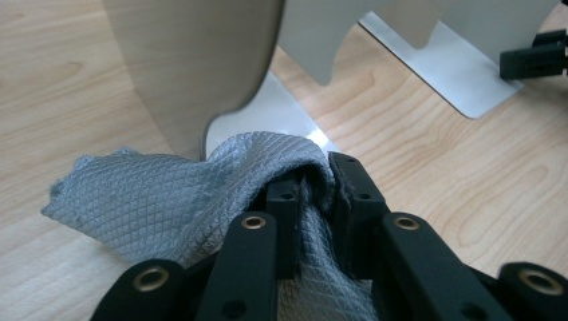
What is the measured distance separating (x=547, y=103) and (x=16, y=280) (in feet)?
1.209

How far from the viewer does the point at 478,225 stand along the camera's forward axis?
0.171m

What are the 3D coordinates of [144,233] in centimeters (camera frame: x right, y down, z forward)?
(-4.7, 2.4, 9.6)

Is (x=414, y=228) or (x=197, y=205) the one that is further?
(x=197, y=205)

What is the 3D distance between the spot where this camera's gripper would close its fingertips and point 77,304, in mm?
109

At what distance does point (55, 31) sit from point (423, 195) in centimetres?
26.6

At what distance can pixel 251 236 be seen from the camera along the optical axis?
0.220 ft

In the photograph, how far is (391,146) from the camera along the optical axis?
19.2 centimetres

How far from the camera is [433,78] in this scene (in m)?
0.236

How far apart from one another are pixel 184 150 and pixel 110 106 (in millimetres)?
60

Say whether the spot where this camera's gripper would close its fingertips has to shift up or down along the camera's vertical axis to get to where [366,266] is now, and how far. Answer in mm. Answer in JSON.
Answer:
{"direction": "down", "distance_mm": 22}

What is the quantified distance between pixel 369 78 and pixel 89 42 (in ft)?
0.662

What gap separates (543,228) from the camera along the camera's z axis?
17.7 centimetres

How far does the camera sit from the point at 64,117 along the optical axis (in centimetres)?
16.4

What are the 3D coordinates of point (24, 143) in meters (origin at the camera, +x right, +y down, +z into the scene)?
(-0.137, -0.009, 0.152)

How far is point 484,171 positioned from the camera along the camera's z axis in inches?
7.62

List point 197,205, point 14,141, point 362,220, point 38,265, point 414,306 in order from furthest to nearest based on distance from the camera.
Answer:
point 14,141 → point 38,265 → point 197,205 → point 362,220 → point 414,306

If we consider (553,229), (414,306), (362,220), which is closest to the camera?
(414,306)

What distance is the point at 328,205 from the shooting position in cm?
9.4

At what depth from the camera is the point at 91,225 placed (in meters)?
0.097

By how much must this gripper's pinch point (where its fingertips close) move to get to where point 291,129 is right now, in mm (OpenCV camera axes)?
(-5, -28, 73)

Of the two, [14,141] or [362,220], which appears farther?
[14,141]

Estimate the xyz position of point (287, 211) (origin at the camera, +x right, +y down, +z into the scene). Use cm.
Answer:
(0.1, 1.4, 7.8)

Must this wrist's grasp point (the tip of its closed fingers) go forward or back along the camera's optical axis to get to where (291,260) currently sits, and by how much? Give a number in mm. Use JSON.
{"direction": "back", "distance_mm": 35}

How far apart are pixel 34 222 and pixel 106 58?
0.114 metres

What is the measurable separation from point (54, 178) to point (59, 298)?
5.9 centimetres
